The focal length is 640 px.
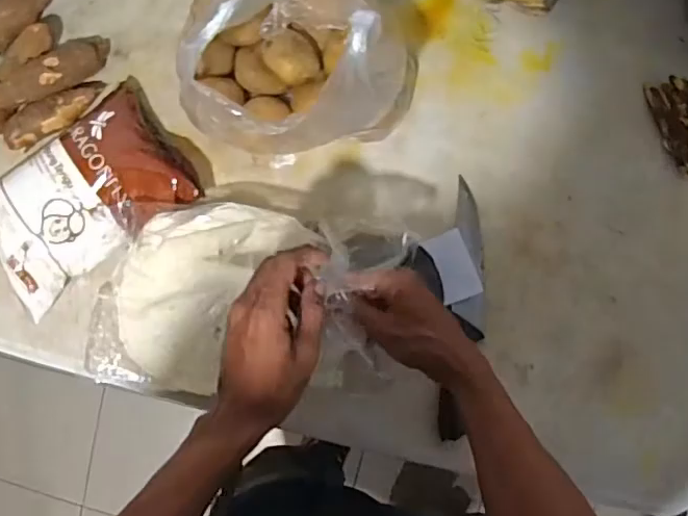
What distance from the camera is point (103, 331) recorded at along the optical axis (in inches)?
26.10

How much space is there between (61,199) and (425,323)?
392 mm

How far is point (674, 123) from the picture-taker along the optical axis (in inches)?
27.73

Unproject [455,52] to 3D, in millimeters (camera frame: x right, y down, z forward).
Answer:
(135, -246, 732)

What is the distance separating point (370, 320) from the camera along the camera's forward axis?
533 millimetres

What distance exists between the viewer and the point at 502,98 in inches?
28.46

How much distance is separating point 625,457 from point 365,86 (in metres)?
0.52

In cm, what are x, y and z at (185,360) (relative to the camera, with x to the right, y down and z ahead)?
(-16.5, 10.6, 64.7)

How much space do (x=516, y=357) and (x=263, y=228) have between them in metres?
0.31

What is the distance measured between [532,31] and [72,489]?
1.37 meters

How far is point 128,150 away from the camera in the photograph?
64.2 cm

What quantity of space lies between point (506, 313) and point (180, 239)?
14.28 inches

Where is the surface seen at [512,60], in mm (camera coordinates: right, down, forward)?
(203, -238, 726)

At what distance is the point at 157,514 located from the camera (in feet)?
1.27

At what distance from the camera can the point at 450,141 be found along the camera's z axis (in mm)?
717

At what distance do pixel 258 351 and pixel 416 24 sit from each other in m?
0.47

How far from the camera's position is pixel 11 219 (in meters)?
0.62

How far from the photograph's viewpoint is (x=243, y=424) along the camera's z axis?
0.44 metres
